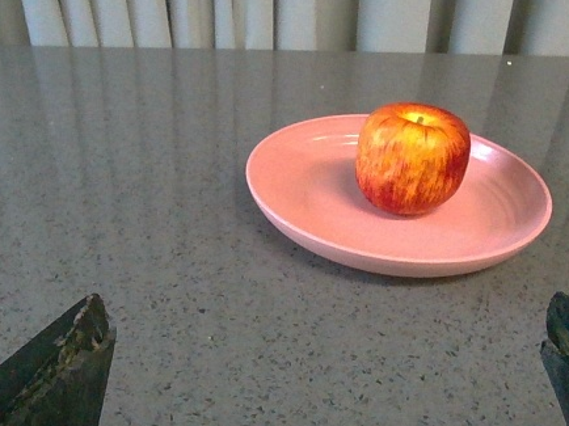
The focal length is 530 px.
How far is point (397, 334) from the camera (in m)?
0.255
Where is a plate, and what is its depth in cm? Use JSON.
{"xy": [299, 171], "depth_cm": 38.2}
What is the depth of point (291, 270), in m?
0.297
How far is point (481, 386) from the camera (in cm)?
22.9
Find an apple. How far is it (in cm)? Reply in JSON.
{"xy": [412, 151], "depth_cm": 30.0}
